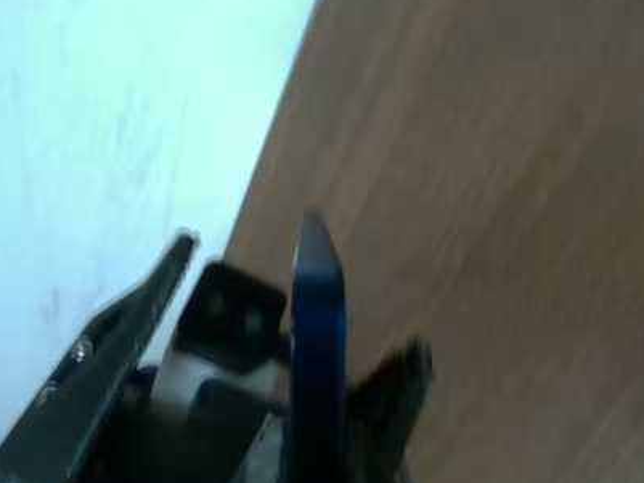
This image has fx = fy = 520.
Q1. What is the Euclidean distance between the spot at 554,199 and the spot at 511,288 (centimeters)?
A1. My estimate is 6 cm.

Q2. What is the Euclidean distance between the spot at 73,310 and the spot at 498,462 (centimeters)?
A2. My estimate is 41 cm.

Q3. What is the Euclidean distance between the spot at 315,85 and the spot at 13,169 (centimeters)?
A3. My estimate is 26 cm.

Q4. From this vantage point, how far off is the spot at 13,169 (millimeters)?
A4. Around 406 mm.

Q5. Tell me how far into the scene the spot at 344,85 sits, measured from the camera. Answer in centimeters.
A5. Close to 46 cm.

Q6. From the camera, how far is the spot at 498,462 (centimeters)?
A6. The camera is 35 cm from the spot at 498,462.

